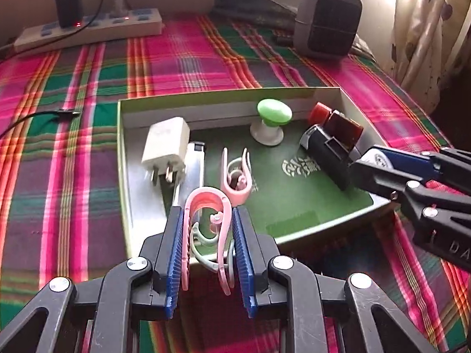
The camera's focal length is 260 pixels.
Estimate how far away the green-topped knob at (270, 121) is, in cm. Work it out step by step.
True span ≈ 4.3 cm
Edge pixels: (261, 143), (279, 101)
Span in pixels = √((279 − 261)² + (143 − 101)²) = 46 px
Distance from the camera = focal length × true span / span in pixels = 260 × 4.3 / 46 = 24.3 cm
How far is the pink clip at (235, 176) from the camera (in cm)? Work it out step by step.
True span ≈ 2.4 cm
Edge pixels: (221, 176), (252, 177)
Span in pixels = √((252 − 221)² + (177 − 176)²) = 31 px
Distance from the camera = focal length × true span / span in pixels = 260 × 2.4 / 31 = 20.1 cm
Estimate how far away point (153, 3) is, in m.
0.45
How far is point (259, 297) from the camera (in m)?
0.07
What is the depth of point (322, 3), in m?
0.33
